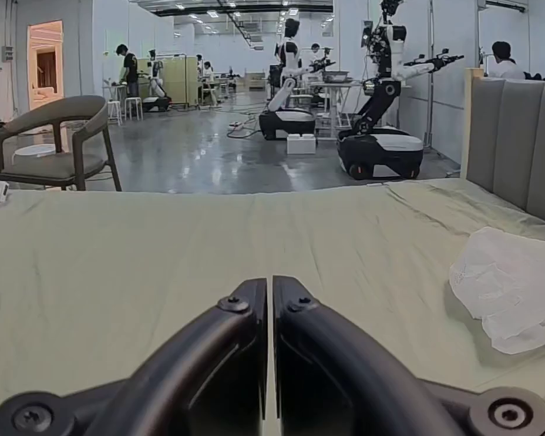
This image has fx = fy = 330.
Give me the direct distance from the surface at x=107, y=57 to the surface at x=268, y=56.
about 11.8ft
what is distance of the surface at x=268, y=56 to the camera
about 22.1ft
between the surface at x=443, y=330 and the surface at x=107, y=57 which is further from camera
the surface at x=107, y=57
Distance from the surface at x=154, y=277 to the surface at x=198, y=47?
about 23.9ft
